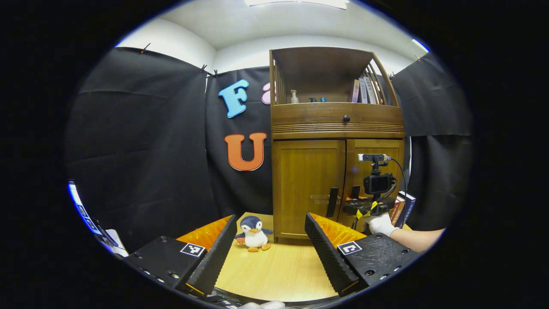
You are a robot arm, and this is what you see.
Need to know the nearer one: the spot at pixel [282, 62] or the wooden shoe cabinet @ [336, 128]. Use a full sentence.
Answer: Between the wooden shoe cabinet @ [336, 128] and the spot at pixel [282, 62], the nearer to the camera turns out to be the wooden shoe cabinet @ [336, 128].
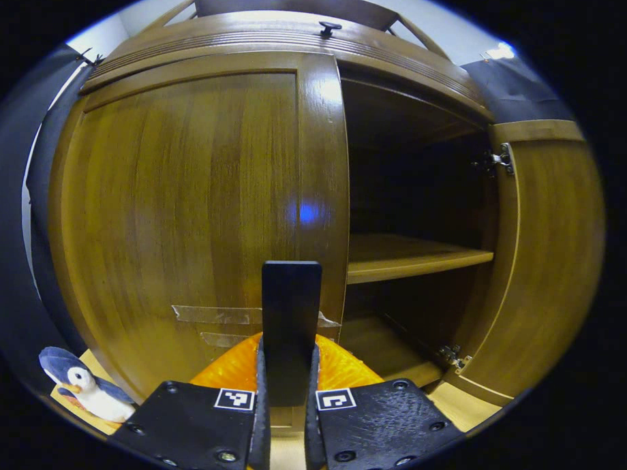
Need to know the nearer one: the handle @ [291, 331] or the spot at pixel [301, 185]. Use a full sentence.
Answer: Between the spot at pixel [301, 185] and the handle @ [291, 331], the nearer to the camera turns out to be the handle @ [291, 331].
